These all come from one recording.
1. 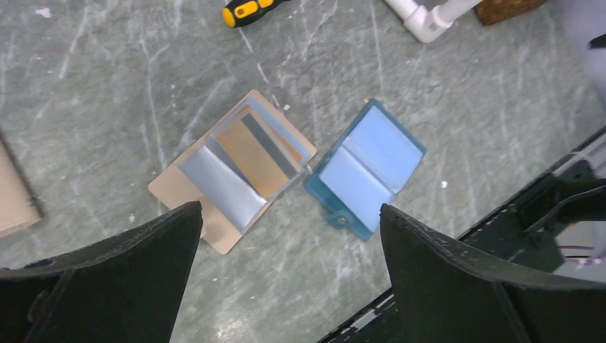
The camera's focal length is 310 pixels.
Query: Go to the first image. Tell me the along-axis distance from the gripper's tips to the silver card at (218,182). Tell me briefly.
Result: About 11.6 centimetres along the axis.
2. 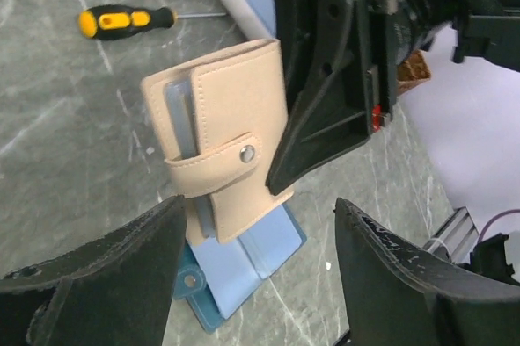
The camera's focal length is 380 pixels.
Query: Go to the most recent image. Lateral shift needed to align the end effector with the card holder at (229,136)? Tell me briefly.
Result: Close to 1.8 centimetres to the left.
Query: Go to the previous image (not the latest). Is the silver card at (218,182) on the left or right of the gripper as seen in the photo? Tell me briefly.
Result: Left, that's it.
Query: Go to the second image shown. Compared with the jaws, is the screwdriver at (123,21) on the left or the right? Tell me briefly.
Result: Left, no doubt.
